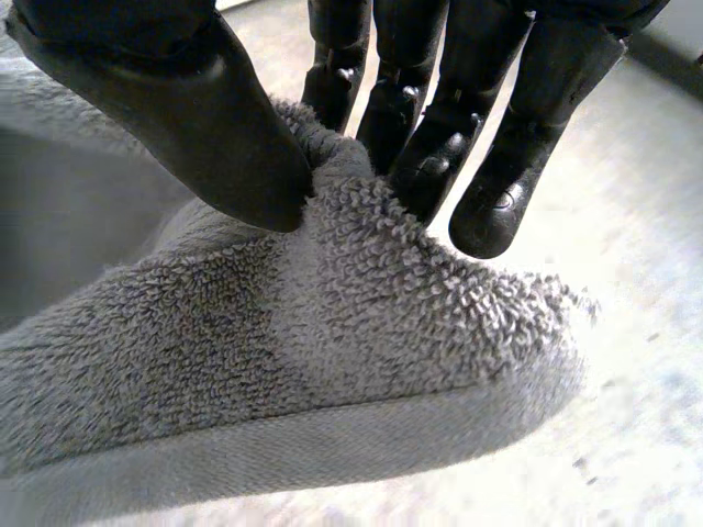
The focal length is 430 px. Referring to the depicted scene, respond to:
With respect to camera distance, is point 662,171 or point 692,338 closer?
point 692,338

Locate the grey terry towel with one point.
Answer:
(331,331)

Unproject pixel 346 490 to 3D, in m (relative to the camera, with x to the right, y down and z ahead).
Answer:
(-0.001, 0.269, 0.502)

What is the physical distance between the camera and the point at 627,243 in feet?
2.55

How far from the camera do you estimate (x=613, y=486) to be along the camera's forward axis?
55.7cm

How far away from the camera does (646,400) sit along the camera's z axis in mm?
628

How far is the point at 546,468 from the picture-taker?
0.56 meters

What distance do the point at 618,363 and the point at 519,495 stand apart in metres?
0.27

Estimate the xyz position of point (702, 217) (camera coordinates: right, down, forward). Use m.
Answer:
(0.693, -0.082, 0.837)

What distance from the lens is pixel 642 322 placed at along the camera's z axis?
697 millimetres

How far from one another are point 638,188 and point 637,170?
50 mm

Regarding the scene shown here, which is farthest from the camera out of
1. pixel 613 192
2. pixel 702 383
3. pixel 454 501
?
pixel 613 192

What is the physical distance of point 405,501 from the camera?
510 millimetres

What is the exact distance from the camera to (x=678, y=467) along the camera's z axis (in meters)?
0.58

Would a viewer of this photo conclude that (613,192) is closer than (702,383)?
No

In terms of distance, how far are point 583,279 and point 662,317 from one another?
140mm

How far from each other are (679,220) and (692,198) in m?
0.08

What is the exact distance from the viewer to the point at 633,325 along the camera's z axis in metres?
0.69
